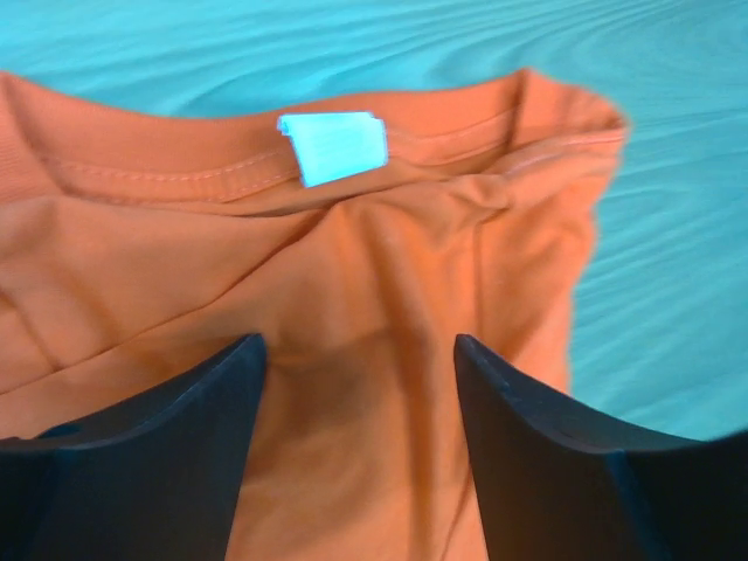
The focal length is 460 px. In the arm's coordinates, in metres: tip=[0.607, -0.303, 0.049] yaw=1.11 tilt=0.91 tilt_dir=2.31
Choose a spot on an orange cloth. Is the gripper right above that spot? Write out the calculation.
Orange cloth: at (161, 239)
Going straight down, the gripper lands at: (341, 337)
Gap right in the image: about -0.058 m
Gap up in the image: about 0.033 m
Image right, in the arm's axes = (cos(yaw), sin(yaw)) = (cos(1.11), sin(1.11)) = (0.445, 0.896)
Image up, in the arm's axes = (-sin(yaw), cos(yaw)) = (-0.896, 0.445)
Move = gap right * image right + gap up * image up = -0.058 * (0.445, 0.896) + 0.033 * (-0.896, 0.445) = (-0.055, -0.037) m
Target = tip + move = (0.607, -0.303) + (-0.055, -0.037) = (0.552, -0.340) m
Distance to move = sqrt((-0.055)^2 + (-0.037)^2) = 0.066 m
Lined up (within 0.02 m)? 0.066 >= 0.02, so no
